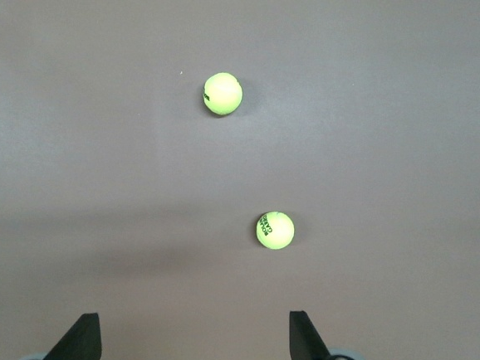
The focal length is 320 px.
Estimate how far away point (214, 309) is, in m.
0.646
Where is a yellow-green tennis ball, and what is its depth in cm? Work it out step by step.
Position in the image: (222, 90)
Edges: (213, 75), (231, 112)
Size in the image = √((231 − 213)² + (112 − 75)²) = 41 px
True size ≈ 6.7 cm
Depth = focal length × true size / size in the image = 320 × 6.7 / 41 = 52.3 cm
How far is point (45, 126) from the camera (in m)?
0.593
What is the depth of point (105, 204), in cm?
61.4
